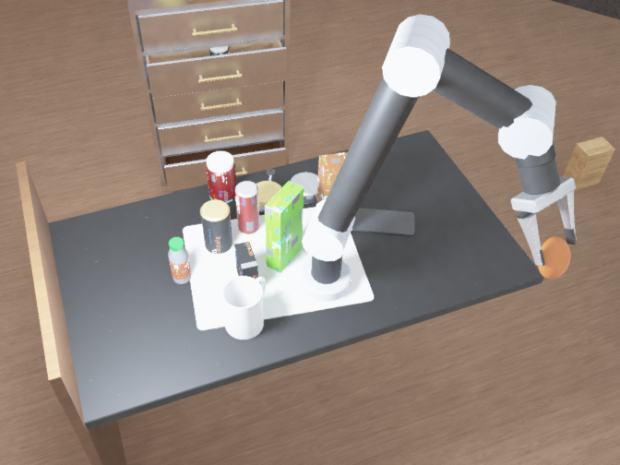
how much farther is the phone near (385, 222) compared to the spot at pixel (527, 142) Depth difference is 0.50 meters.
what depth is the can near (217, 226) at The camera is 1.50 meters from the can near (217, 226).
From the camera, how far is the jar near (221, 176)? Estimated at 1.62 meters.
Is the spot at pixel (334, 207) further away from the camera than the spot at pixel (108, 232)? True or false? false
Given 2.4 meters, is the spot at pixel (320, 215) nearer the camera than that? True or false? true
Of the two, the spot at pixel (339, 298) and the spot at pixel (379, 184), which one is farther back? The spot at pixel (379, 184), it's more distant.
